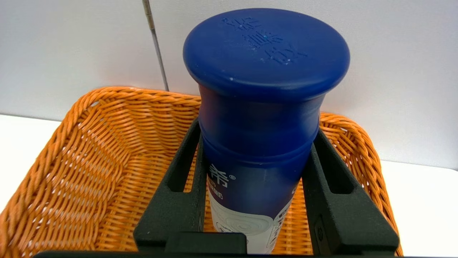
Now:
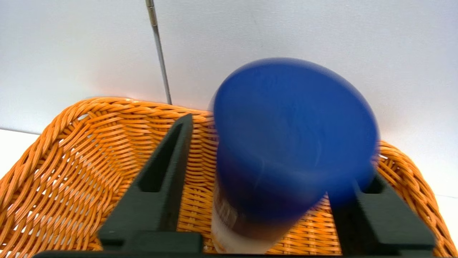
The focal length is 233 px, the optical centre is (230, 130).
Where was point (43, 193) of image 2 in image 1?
[70, 166]
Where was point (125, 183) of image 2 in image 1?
[133, 158]
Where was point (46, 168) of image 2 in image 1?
[70, 146]
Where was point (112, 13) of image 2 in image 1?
[116, 18]
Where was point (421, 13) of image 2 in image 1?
[361, 15]
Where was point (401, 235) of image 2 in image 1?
on the gripper
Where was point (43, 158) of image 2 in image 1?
[68, 138]
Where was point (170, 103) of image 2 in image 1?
[167, 90]
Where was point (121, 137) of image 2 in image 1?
[127, 120]
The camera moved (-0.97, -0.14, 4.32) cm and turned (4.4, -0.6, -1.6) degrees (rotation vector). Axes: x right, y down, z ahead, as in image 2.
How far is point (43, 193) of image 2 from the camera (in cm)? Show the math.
Same point in image 1: (70, 166)
Lens distortion: small
Without the rotation = (70, 166) rotated by (-4.4, 0.6, 1.6) degrees = (70, 180)
Shift in x = 70 - 43 = 27 px
Pixels from centre = 70 - 230 = -160 px
Depth = (focal length × move right - pixels from centre × move ahead) / shift = (233 × (-0.97) - (-160) × 4.32) / 27 = (-226.01 - (-691.2)) / 27 = 465.19 / 27 = 17.2 cm
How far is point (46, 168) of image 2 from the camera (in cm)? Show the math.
Same point in image 1: (70, 146)
Lens distortion: small
Without the rotation = (70, 146) rotated by (-4.4, 0.6, 1.6) degrees = (72, 159)
Shift in x = 72 - 46 = 26 px
Pixels from centre = 72 - 230 = -158 px
Depth = (focal length × move right - pixels from centre × move ahead) / shift = (233 × (-0.97) - (-158) × 4.32) / 26 = (-226.01 - (-682.56)) / 26 = 456.55 / 26 = 17.6 cm
